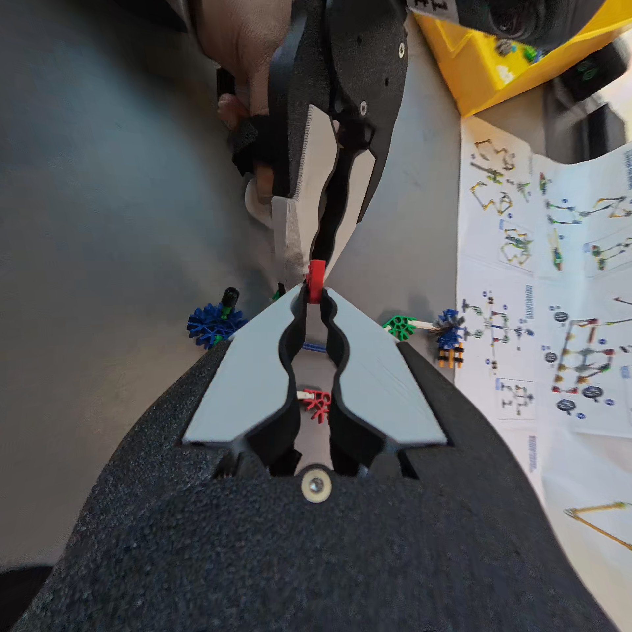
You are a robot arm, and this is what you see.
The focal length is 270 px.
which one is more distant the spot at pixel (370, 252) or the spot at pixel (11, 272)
spot at pixel (370, 252)
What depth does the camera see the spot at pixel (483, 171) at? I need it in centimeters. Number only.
32.8
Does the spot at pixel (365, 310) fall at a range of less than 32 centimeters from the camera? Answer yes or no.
yes
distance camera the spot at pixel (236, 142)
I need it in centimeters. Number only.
13.8
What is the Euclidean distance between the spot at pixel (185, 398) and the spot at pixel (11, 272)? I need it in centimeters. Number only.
16.3
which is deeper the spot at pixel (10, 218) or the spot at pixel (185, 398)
spot at pixel (10, 218)
